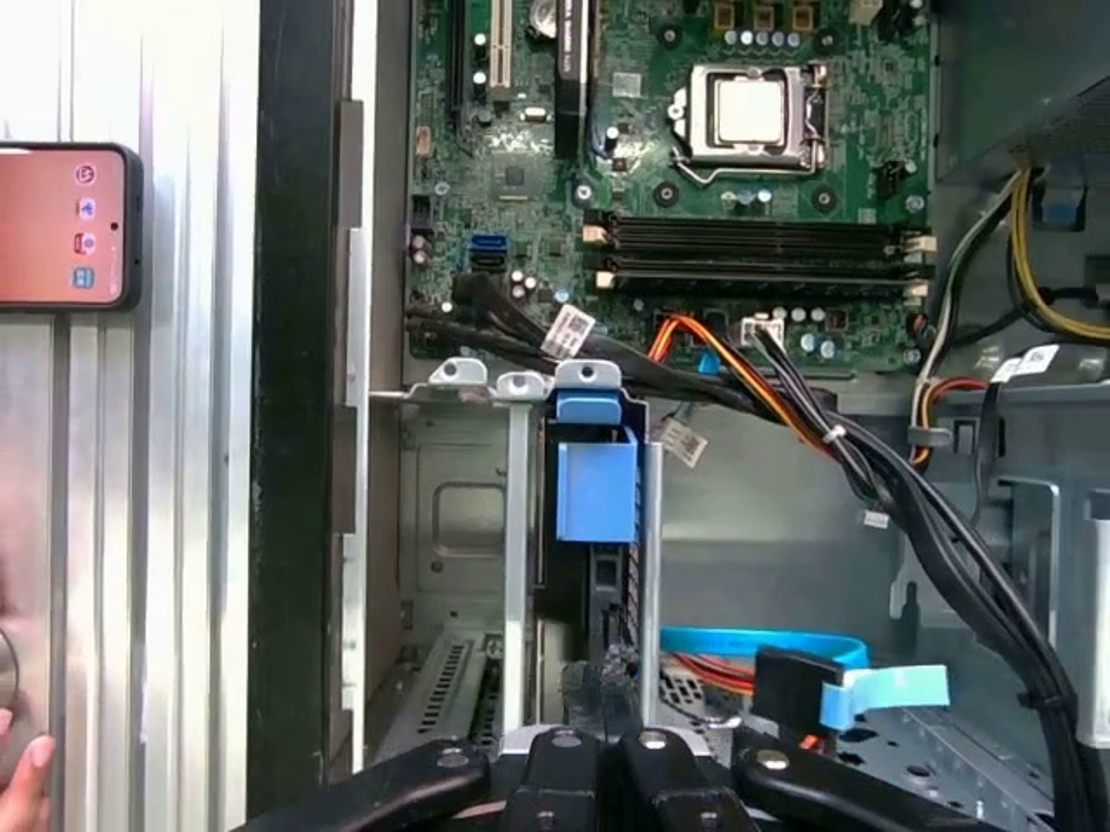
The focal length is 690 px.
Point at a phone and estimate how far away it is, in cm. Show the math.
Location: (71, 198)
Opposite edges: (71, 144), (71, 309)
Apparent size = 309 - 144 = 165 px
Physical size ≈ 7.8 cm
Distance = focal length * physical size / apparent size = 690 * 7.8 / 165 = 32.6 cm
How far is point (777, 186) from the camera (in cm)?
32.2
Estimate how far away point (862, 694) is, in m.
0.131
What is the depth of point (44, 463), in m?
0.337
